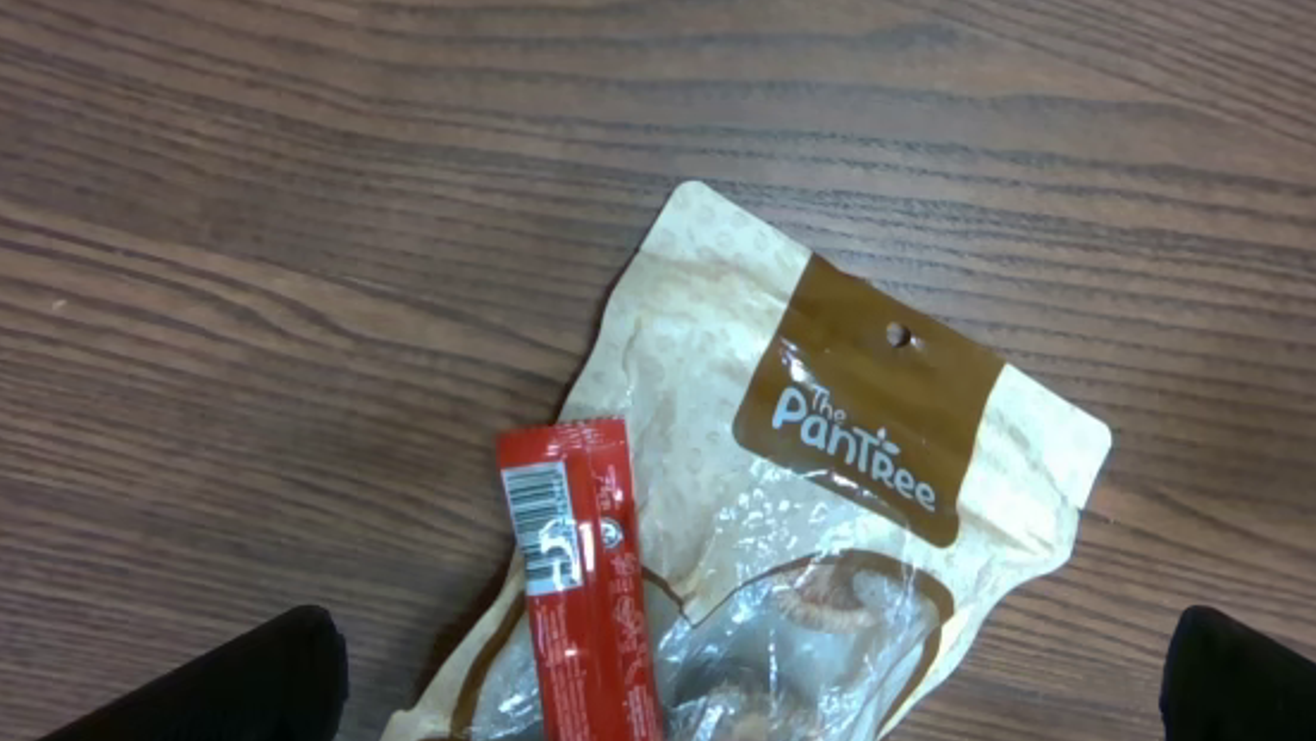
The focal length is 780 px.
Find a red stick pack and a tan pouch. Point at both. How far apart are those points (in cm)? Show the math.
Red stick pack: at (582, 615), depth ≈ 19.4 cm
Tan pouch: at (871, 434), depth ≈ 21.1 cm
Difference in the image plane ≈ 8.7 cm
Depth difference = 21.1 − 19.4 = 1.7 cm
Straight-line distance = √(difference in the image plane² + depth difference²) = √(8.7² + 1.7²) = 8.9 cm
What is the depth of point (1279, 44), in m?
0.249
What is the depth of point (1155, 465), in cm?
24.7
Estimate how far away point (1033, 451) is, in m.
0.234
